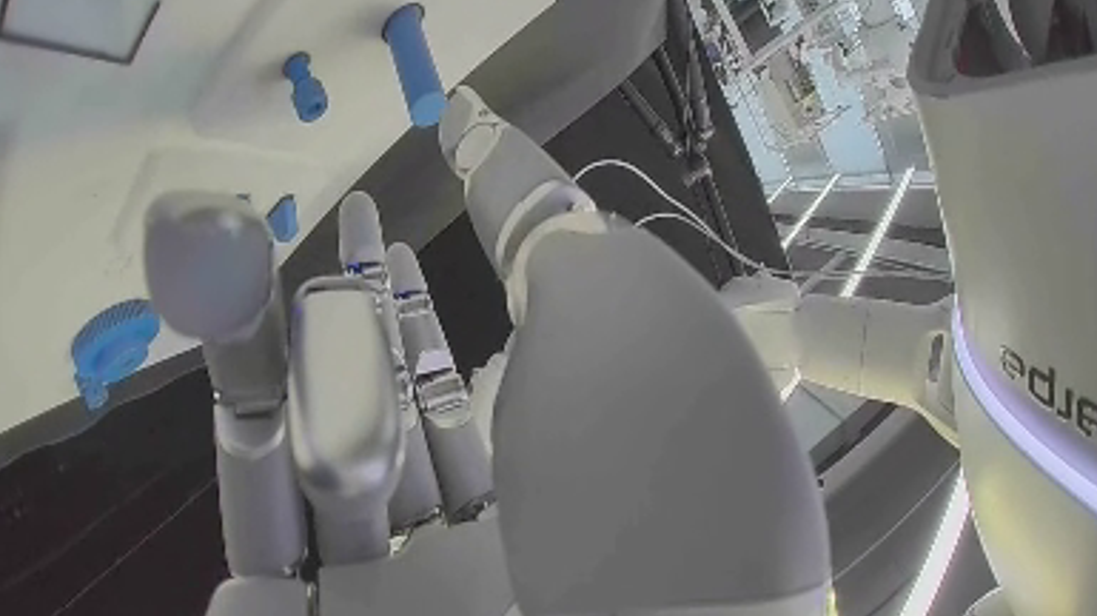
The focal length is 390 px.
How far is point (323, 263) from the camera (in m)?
0.376
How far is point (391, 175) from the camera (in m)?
0.325
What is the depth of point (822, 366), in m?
0.339
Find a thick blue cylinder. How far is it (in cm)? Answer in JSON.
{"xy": [403, 32], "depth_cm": 14.6}
